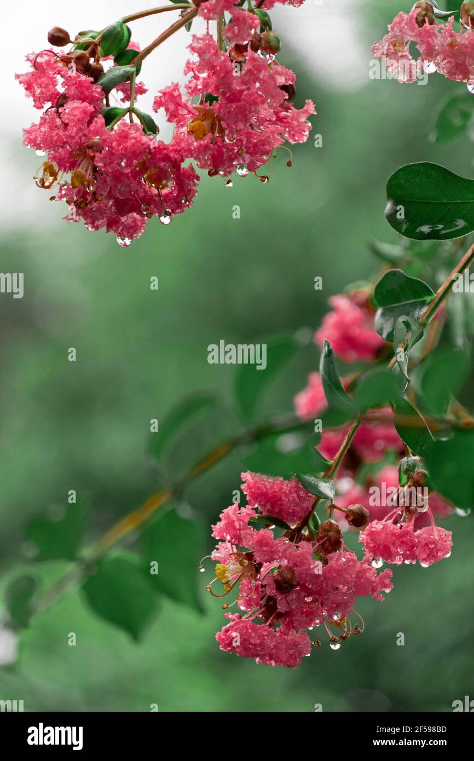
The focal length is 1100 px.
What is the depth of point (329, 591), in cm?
46.3
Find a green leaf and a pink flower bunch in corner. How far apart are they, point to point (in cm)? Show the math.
Green leaf: pixel (174, 557), depth ~ 45.9 cm
Pink flower bunch in corner: pixel (304, 570), depth ~ 45.8 cm
Gap in the image plane ~ 5.4 cm
Depth gap = 45.9 - 45.8 = 0.1 cm
Distance = sqrt(gap in the image plane**2 + depth gap**2) = sqrt(5.4**2 + 0.1**2) = 5.4 cm
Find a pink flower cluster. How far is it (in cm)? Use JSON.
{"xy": [133, 150], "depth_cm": 48.3}
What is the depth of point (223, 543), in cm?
48.9
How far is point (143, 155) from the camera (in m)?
0.48
